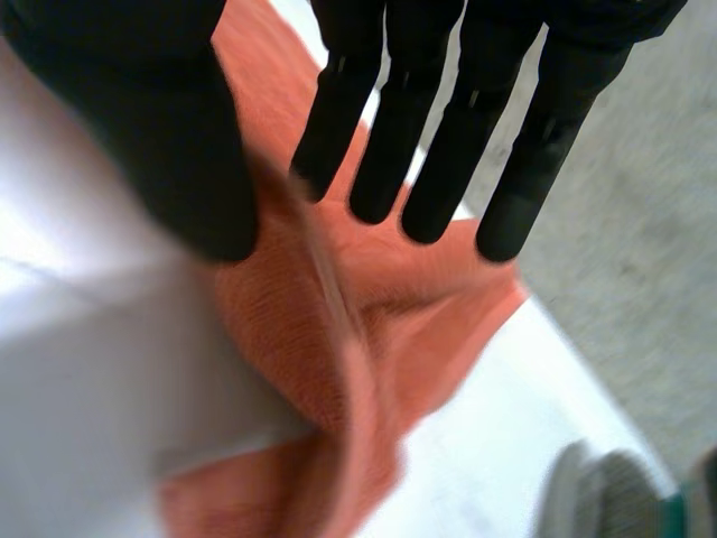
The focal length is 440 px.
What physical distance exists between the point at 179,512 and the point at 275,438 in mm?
44

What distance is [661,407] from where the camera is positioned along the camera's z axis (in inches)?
20.40

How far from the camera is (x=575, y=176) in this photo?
51.8cm

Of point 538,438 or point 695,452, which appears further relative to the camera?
point 695,452

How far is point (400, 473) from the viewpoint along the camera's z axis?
0.205 meters

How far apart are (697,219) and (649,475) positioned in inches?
11.64

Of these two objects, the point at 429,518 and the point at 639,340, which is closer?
the point at 429,518

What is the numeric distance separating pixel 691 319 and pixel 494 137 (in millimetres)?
306

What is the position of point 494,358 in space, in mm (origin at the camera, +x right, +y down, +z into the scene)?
(113, 75, 357)

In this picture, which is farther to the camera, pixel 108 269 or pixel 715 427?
pixel 715 427

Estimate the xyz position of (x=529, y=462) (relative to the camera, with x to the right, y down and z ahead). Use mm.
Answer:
(117, 132, 295)

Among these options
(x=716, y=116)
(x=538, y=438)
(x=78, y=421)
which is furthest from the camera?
(x=716, y=116)

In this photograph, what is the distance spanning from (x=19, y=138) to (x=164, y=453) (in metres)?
0.132

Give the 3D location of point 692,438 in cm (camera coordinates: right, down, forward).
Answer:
(39.4, 20.2, 50.9)

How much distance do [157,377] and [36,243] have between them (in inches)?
2.42

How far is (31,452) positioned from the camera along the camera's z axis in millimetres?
116

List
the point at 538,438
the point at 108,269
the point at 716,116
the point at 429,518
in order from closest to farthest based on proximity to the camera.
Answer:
1. the point at 108,269
2. the point at 429,518
3. the point at 538,438
4. the point at 716,116

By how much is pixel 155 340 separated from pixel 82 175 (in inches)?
3.03

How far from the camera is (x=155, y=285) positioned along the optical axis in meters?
0.172

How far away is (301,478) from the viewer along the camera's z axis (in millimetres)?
164

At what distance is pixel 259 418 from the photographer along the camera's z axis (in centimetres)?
17.0

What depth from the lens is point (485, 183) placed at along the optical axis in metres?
0.569

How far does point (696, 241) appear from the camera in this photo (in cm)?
47.3
